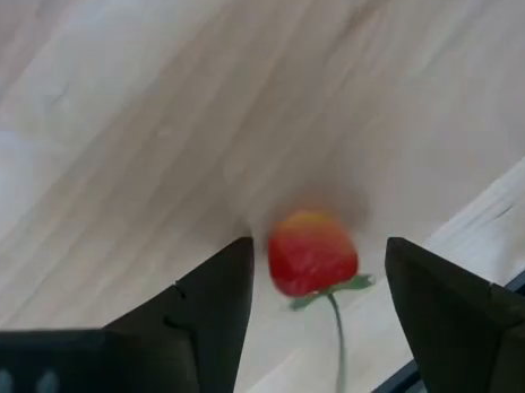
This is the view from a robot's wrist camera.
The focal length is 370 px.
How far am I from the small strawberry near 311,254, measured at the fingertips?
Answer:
About 0.005 m.
